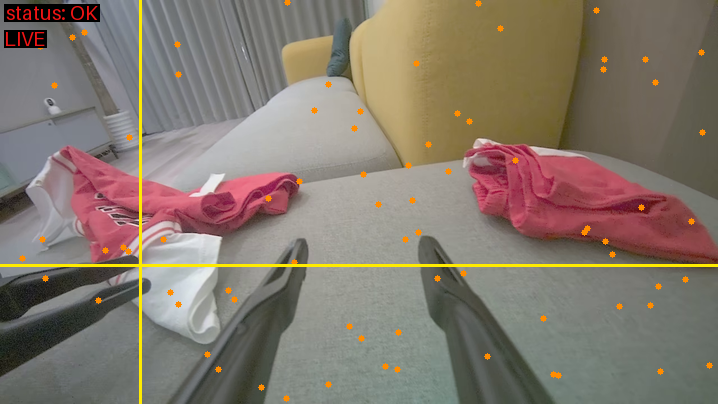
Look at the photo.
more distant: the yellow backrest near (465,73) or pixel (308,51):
pixel (308,51)
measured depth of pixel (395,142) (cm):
69.4
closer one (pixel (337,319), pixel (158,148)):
pixel (337,319)
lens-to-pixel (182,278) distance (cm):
22.2
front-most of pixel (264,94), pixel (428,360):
pixel (428,360)
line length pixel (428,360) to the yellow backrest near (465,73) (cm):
47.9
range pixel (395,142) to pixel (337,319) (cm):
57.8
